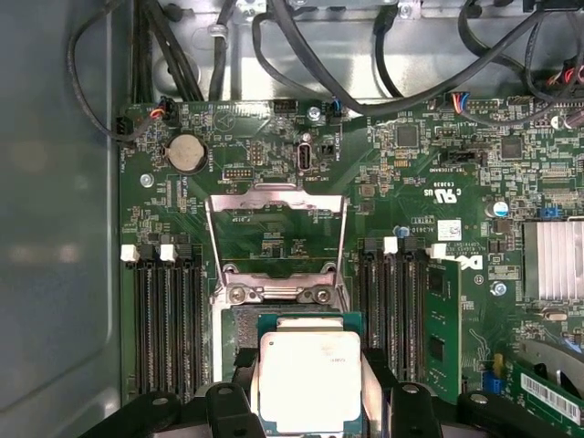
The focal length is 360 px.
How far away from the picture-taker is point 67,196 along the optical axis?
0.532 ft

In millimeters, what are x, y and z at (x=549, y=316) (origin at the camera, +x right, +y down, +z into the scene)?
(143, 51, 197)

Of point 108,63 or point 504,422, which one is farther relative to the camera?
point 108,63

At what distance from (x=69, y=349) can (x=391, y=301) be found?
0.521 ft

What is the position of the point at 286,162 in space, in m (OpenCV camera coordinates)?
(-0.002, -0.034, 0.202)

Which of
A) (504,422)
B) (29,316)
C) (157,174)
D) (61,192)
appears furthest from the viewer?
(157,174)

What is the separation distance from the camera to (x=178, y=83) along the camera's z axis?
0.214 m

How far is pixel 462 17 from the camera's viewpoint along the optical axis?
190mm

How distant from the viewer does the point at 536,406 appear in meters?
0.160

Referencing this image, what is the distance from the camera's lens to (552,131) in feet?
0.656

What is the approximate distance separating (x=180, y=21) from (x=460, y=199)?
19.8cm

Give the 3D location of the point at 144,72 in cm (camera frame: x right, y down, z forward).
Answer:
(-8.9, -9.2, 22.0)

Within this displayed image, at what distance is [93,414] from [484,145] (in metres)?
0.251

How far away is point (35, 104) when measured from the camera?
142 mm

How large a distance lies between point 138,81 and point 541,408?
27.0 centimetres

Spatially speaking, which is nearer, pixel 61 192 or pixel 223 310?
pixel 61 192

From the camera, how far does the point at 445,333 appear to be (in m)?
0.175

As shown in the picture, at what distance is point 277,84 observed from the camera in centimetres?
21.7

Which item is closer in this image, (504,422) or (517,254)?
(504,422)

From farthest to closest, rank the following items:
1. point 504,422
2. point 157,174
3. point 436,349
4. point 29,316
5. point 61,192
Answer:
point 157,174
point 436,349
point 61,192
point 29,316
point 504,422

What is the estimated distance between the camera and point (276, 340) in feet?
0.498

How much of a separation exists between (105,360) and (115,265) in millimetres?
50

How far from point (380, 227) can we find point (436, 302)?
48 mm
